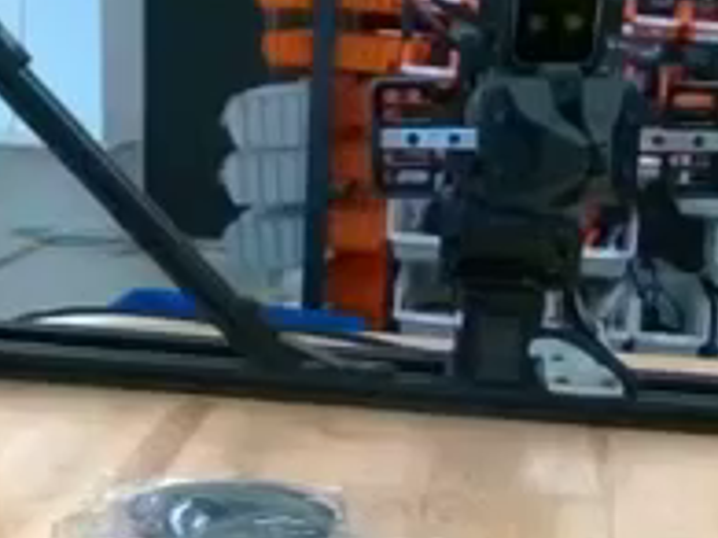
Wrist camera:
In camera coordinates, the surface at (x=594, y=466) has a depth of 2 ft.
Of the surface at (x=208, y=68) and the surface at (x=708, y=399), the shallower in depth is the surface at (x=708, y=399).
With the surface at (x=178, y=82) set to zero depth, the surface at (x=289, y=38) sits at -3 ft.
